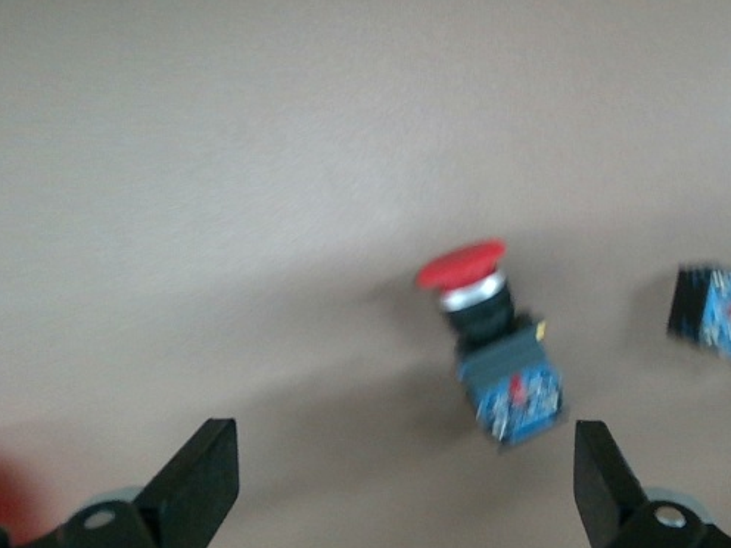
With respect to the gripper, is the red button at (460, 268) located on the left or on the right?
a: left
b: right
Answer: b
depth of the red button at (460, 268)
a: 9.2 inches
b: 5.7 inches
c: 3.5 inches
Answer: a
In the wrist camera image, does the gripper need to move up or down to point straight at the red button at (460, 268)?
a: up
b: down
Answer: a
